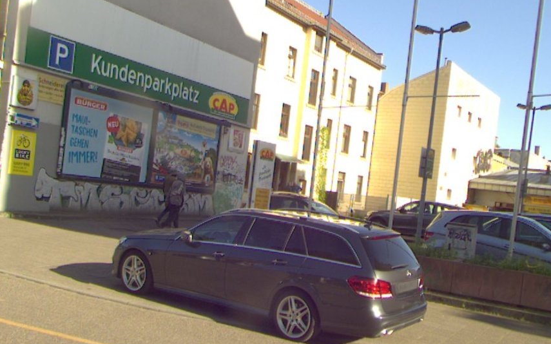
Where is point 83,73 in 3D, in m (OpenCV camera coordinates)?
(-5.93, -2.90, 20.11)

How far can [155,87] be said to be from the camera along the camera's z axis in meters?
22.8

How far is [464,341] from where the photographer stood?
28.5ft

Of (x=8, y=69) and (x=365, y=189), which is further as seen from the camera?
(x=365, y=189)

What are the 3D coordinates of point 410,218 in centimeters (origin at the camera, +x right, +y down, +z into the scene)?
(533, 178, 2470)

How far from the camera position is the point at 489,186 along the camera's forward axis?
5278cm

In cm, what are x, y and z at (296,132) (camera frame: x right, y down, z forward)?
(140, -240, 4082)

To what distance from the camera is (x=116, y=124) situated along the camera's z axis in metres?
21.3

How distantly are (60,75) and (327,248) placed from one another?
1378 cm

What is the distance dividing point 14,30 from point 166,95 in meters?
6.20

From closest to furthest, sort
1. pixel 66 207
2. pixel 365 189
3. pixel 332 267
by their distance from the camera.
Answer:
pixel 332 267 → pixel 66 207 → pixel 365 189

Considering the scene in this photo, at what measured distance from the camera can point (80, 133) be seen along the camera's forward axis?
20.1 metres

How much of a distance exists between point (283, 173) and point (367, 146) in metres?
11.7

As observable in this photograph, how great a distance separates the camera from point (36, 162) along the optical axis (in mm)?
18910

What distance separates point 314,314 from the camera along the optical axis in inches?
299

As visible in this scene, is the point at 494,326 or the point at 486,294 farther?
the point at 486,294

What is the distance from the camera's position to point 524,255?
518 inches

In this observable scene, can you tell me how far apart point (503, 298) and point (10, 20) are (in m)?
14.9

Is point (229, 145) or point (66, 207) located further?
point (229, 145)

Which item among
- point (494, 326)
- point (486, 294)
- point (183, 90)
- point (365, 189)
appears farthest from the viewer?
point (365, 189)

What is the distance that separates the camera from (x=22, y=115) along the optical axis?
60.5 feet

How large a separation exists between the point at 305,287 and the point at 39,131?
13582mm

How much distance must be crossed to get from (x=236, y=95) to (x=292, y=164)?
14.5 meters
